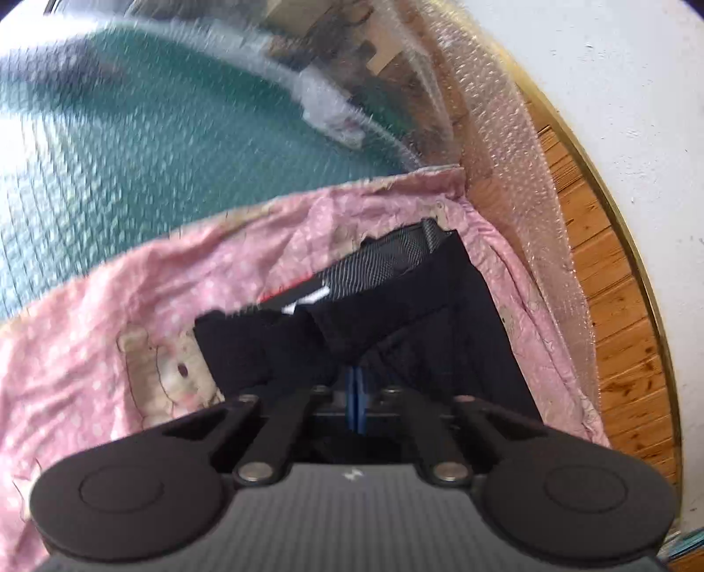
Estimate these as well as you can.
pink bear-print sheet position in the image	column 145, row 317
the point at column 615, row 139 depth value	32.3 cm
